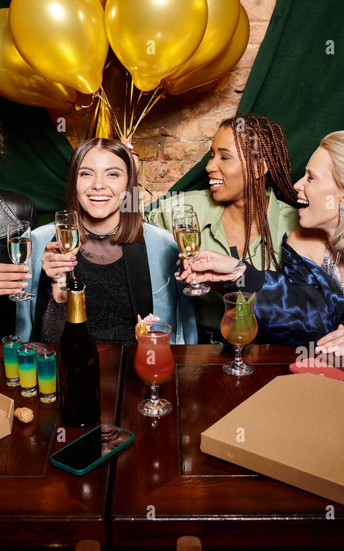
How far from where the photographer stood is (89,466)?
1233 mm

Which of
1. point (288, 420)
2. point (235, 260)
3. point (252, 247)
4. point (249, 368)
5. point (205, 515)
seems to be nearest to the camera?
point (205, 515)

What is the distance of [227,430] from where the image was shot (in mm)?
1303

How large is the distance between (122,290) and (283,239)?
0.62 meters

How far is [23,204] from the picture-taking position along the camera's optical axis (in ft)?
8.20

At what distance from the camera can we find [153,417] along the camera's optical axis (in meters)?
1.42

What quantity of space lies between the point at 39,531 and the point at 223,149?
1727 mm

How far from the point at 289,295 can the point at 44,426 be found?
931 mm

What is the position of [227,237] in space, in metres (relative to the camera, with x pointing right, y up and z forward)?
(0.23, 0.16, 2.62)

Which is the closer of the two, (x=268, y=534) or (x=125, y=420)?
(x=268, y=534)

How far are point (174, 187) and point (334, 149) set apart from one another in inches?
40.4

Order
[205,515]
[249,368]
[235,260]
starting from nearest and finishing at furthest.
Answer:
[205,515] → [249,368] → [235,260]

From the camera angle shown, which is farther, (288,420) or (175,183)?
(175,183)

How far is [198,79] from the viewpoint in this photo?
261cm

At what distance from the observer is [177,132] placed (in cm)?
304

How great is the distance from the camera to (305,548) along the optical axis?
53.8 inches

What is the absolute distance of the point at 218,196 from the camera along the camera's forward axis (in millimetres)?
2563

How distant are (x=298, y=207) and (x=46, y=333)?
1.22 meters

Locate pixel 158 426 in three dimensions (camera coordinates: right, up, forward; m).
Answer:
(-0.03, -0.33, 1.39)

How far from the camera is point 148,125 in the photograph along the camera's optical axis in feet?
9.94

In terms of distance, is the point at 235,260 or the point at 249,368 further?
the point at 235,260

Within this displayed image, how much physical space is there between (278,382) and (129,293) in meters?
0.86

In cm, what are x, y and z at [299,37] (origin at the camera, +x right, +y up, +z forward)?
(58, 107, 277)
